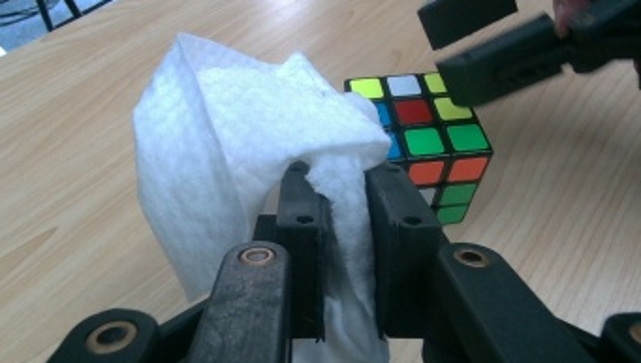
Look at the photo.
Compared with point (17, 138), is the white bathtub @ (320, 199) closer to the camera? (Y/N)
Not in view.

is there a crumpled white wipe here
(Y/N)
Y.

